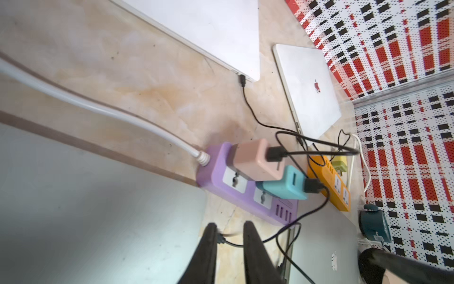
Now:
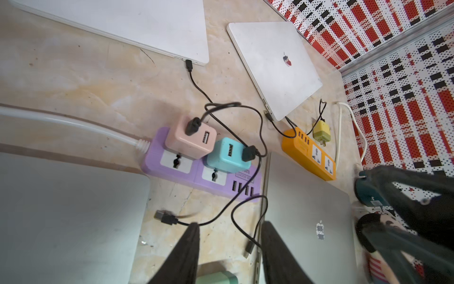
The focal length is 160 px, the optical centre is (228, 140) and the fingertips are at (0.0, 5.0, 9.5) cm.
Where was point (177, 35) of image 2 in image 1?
[237, 50]
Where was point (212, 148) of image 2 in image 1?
[282, 176]
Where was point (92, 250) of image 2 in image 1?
[155, 267]
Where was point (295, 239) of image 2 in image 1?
[314, 267]
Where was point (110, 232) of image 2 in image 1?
[171, 248]
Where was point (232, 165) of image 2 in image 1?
[292, 193]
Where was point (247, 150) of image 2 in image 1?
[309, 182]
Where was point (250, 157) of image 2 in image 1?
[313, 190]
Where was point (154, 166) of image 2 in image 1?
[217, 183]
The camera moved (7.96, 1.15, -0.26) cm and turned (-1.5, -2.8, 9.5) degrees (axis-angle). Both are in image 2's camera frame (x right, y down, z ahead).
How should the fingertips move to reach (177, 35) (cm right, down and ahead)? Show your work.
Same point in image 1: (237, 50)
Lens distortion: small
With the camera's turn undone = (237, 50) rotated by (1.5, 2.8, -9.5) degrees = (229, 43)
Parallax in x = 229 - 177 = 52 px
Pixels from centre = 229 - 228 = 1 px
Depth = (focal length * move right - pixels from centre * move ahead) / parallax = (160 * 7.96 - 1 * (-0.26)) / 52 = (1273.6 - (-0.26)) / 52 = 1273.86 / 52 = 24.5 cm
Right of the camera: about -7.8 cm
Down from the camera: about -15.1 cm
Offset = (right, down, depth) - fingertips = (-7.8, -15.1, 24.5) - (0.0, 5.0, 9.5) = (-7.8, -20.1, 15.0) cm
Is that point where the fingertips would close? no
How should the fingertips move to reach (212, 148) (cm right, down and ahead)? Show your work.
Same point in image 1: (282, 176)
Lens distortion: small
With the camera's turn undone = (282, 176) rotated by (1.5, 2.8, -9.5) degrees = (296, 162)
Parallax in x = 296 - 212 = 84 px
Pixels from centre = 296 - 228 = 68 px
Depth = (focal length * move right - pixels from centre * move ahead) / parallax = (160 * 7.96 - 68 * (-0.26)) / 84 = (1273.6 - (-17.68)) / 84 = 1291.28 / 84 = 15.4 cm
Right of the camera = (x - centre x) * depth / focal length = (212 - 228) * 15.4 / 160 = -1.5 cm
Down from the camera = (y - centre y) * depth / focal length = (148 - 140) * 15.4 / 160 = 0.8 cm
Offset = (right, down, depth) - fingertips = (-1.5, 0.8, 15.4) - (0.0, 5.0, 9.5) = (-1.5, -4.2, 5.9) cm
Is that point where the fingertips would close? no
